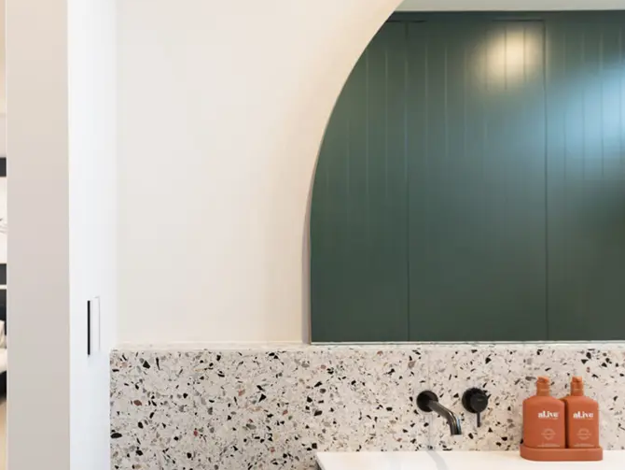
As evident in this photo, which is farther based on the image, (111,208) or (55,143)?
(111,208)

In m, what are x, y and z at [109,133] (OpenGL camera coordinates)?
(-0.46, 0.23, -1.45)

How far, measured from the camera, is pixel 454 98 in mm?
1569

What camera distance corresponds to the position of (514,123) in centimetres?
157

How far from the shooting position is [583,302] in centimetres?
156

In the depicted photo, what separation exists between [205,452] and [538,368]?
2.54 feet

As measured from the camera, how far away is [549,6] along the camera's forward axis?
1.58 meters

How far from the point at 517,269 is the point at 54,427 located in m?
1.06

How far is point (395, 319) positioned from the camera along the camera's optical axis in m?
1.53

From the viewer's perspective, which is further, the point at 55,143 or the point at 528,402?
the point at 528,402

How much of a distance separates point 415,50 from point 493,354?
728mm

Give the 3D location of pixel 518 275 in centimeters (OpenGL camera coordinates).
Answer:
(48, -9, -156)

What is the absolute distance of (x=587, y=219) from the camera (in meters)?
1.57

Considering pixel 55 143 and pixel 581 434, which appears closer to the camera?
pixel 55 143

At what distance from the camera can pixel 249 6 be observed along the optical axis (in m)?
1.58

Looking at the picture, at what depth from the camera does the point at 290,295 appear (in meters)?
1.57

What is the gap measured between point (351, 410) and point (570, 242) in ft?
2.12

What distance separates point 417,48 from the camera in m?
1.57

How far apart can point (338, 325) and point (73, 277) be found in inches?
25.7

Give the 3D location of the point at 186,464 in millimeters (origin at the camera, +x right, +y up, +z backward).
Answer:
(-283, -514, -1441)

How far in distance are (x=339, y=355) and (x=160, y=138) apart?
66cm
